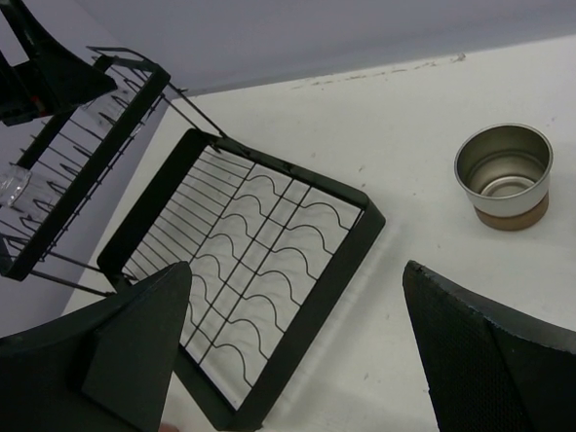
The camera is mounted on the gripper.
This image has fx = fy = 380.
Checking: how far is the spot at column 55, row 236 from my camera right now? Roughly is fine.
Estimated at 15 in.

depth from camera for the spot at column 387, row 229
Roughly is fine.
It's roughly 18 in from the lens.

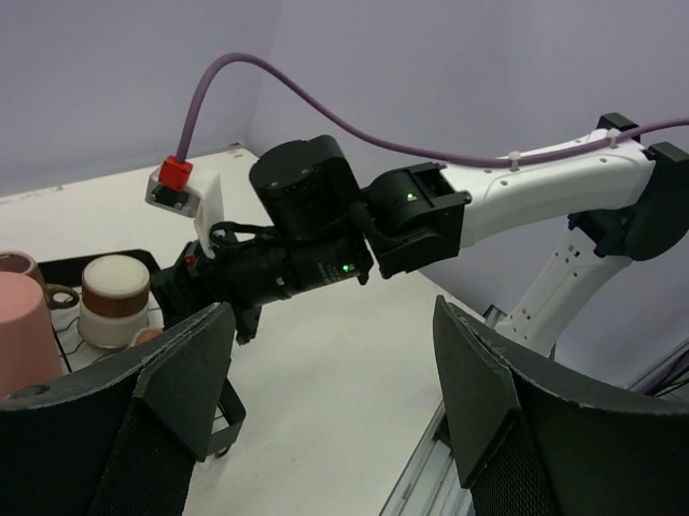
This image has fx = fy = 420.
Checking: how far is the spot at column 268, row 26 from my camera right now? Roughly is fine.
Estimated at 36 in.

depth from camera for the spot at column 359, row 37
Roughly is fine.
It's roughly 33 in from the lens.

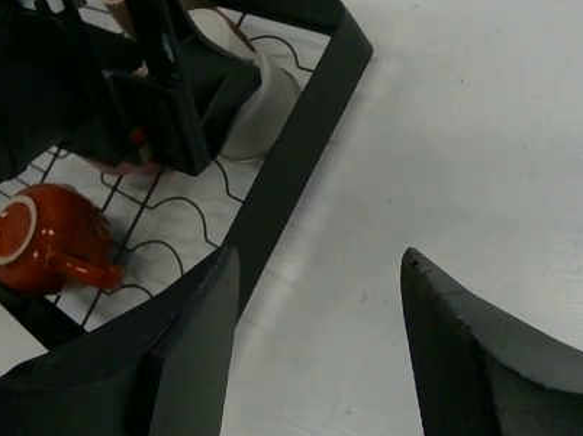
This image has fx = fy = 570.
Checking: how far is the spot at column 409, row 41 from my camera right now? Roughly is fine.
Estimated at 16 in.

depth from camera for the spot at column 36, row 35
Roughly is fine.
It's roughly 9 in from the lens.

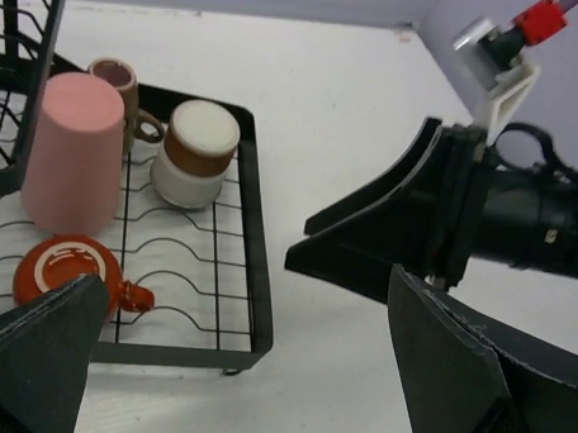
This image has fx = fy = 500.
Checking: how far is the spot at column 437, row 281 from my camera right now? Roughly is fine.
Estimated at 11 in.

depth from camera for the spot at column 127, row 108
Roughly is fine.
It's roughly 18 in from the lens.

